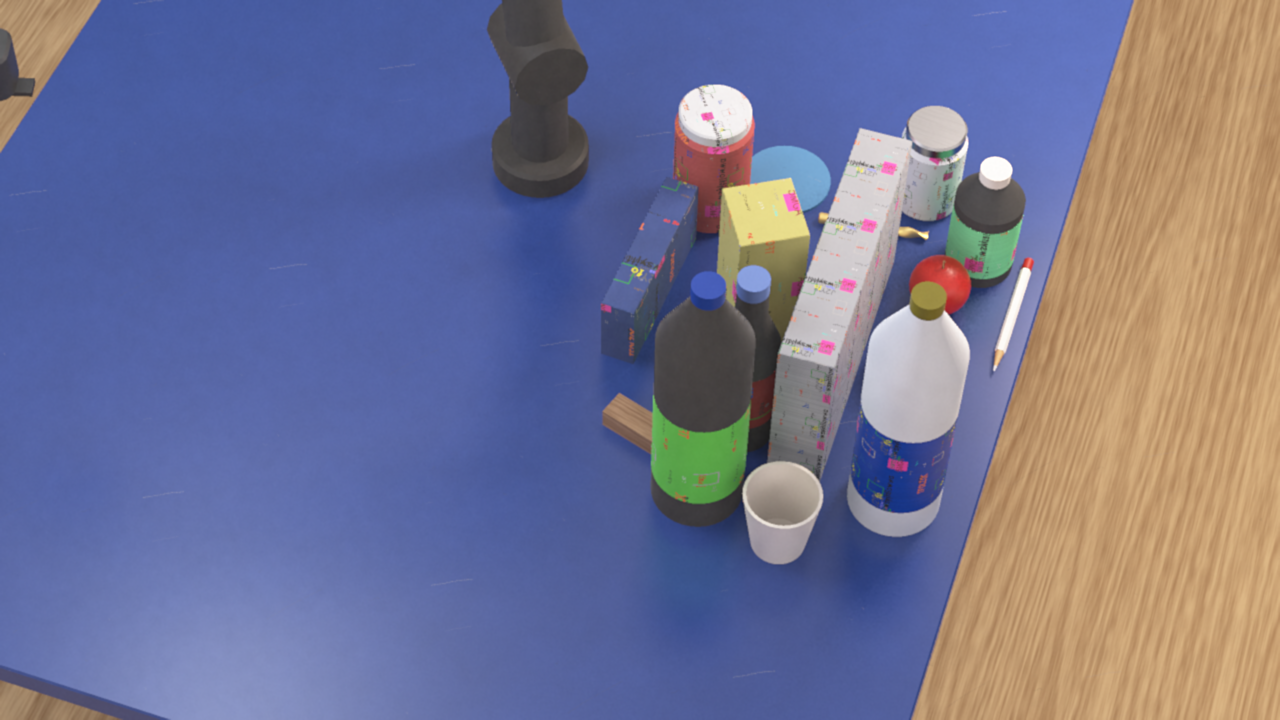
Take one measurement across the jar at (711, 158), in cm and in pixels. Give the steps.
Real size ≈ 7.6 cm
Endpoints: (674, 157), (751, 160)
Apparent size = √((751 − 674)² + (160 − 157)²) = 77 px
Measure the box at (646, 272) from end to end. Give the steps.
Real size ≈ 19.3 cm
Endpoints: (606, 354), (691, 184)
Apparent size = √((691 − 606)² + (354 − 184)²) = 190 px
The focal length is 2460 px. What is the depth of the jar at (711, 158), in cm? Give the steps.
Distance = focal length × real size / apparent size = 2460 × 7.6 / 77 = 242.8 cm
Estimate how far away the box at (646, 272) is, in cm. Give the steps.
Distance = focal length × real size / apparent size = 2460 × 19.3 / 190 = 249.9 cm
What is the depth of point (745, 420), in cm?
221.2
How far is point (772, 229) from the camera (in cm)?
226.5
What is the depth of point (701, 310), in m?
2.09
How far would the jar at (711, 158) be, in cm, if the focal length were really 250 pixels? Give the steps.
Distance = focal length × real size / apparent size = 250 × 7.6 / 77 = 24.7 cm
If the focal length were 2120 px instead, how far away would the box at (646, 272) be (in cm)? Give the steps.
Distance = focal length × real size / apparent size = 2120 × 19.3 / 190 = 215.3 cm
